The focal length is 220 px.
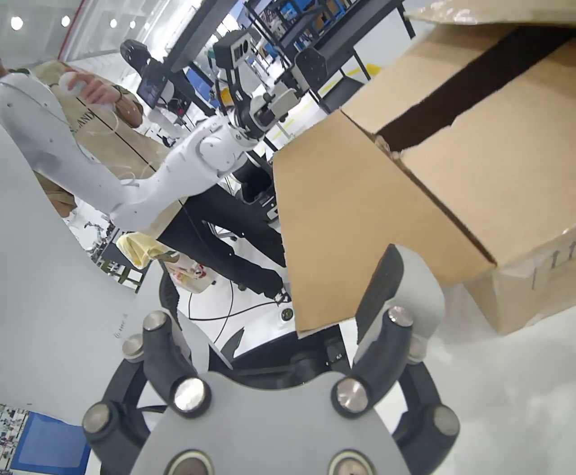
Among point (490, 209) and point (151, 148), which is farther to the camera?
point (151, 148)

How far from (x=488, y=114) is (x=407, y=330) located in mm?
181

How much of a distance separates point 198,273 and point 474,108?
137.7 cm

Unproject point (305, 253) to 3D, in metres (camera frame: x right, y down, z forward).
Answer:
(0.016, 0.016, 0.192)

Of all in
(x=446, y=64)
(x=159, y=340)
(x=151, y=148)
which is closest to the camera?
(x=159, y=340)

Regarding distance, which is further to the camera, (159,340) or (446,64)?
(446,64)

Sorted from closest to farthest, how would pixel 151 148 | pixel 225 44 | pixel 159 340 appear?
pixel 159 340
pixel 225 44
pixel 151 148

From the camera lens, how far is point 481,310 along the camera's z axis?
0.223 metres

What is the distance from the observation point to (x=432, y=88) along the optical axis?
0.683ft

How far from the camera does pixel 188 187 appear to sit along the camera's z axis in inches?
19.94

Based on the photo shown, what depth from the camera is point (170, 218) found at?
0.751m

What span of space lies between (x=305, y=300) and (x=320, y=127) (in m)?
0.261

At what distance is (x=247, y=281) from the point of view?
1089mm

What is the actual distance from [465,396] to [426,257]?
0.591 ft

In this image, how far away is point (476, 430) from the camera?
182 mm

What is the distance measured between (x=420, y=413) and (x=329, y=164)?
0.737ft

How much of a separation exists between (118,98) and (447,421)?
1.057 meters

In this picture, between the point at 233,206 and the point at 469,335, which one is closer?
the point at 469,335

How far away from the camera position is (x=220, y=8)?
57.0 cm

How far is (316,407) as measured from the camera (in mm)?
55

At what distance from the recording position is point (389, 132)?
23.1 centimetres

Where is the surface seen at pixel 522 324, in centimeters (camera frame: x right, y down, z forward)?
(21.3, 7.9, 18.4)

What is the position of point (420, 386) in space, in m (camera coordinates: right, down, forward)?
(0.047, 0.052, 0.075)
